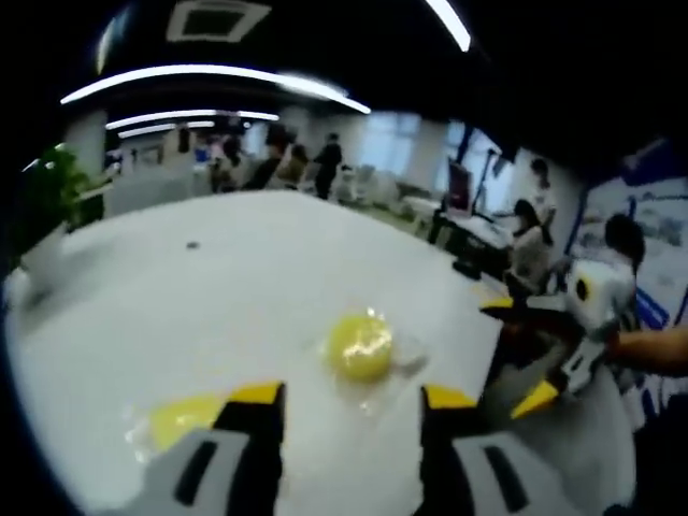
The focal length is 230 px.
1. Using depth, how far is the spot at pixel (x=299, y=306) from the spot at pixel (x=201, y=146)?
approx. 492.9 centimeters
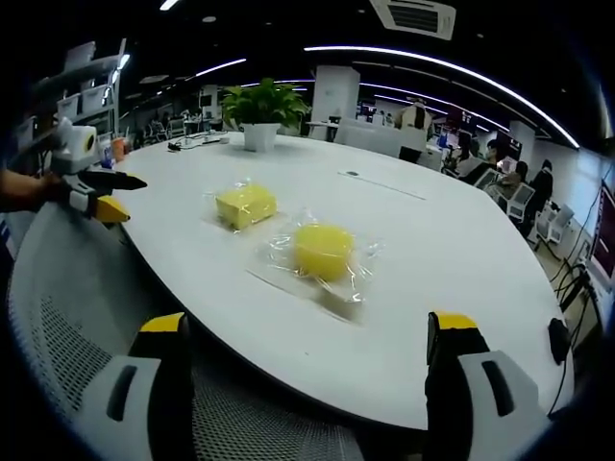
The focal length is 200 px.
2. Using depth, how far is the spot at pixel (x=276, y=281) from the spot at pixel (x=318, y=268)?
approx. 5.4 centimeters
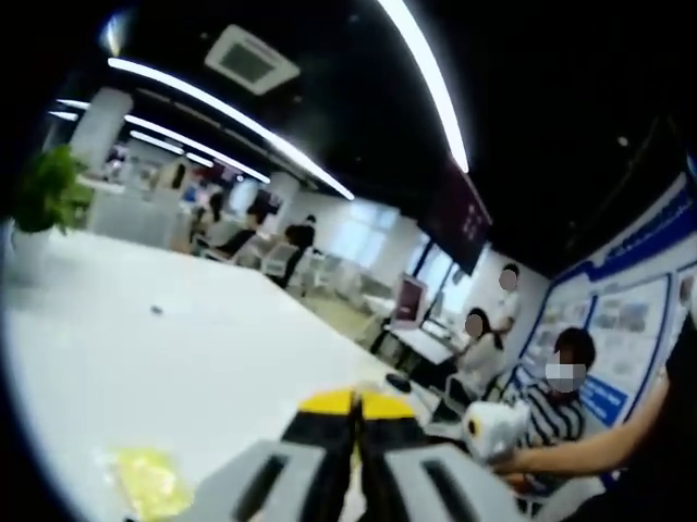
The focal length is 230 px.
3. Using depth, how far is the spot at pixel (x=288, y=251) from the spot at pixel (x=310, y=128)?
approx. 224.9 centimeters
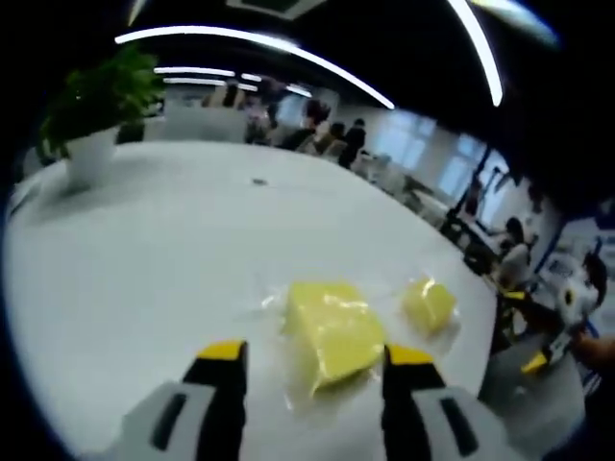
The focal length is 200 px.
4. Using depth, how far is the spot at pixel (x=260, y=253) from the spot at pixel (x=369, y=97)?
approx. 606.3 centimeters
